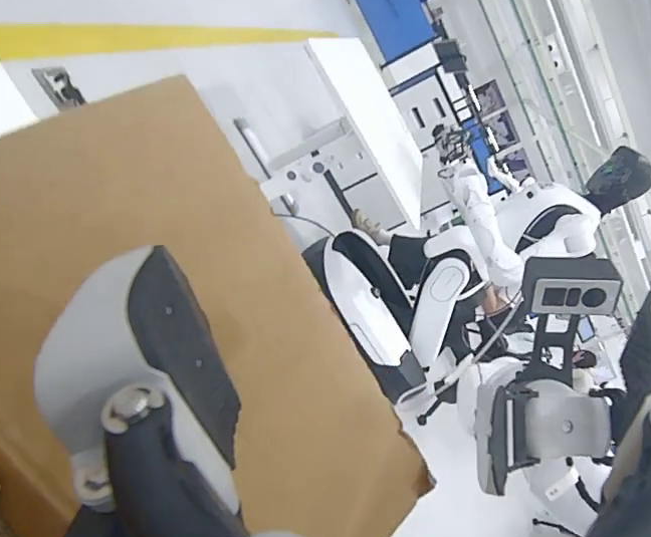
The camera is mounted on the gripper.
0.2 meters: is the surface at (574, 440) farther than that from the camera? (yes/no)
Answer: yes
1.9 meters: is the surface at (254, 84) farther than that from the camera? (yes/no)
Answer: yes
4 meters: is the surface at (421, 89) farther than that from the camera? (yes/no)
Answer: no
6.1 meters: is the surface at (282, 162) farther than that from the camera? (yes/no)
Answer: no
0.15 meters: is the surface at (561, 394) farther than that from the camera? (yes/no)
Answer: yes
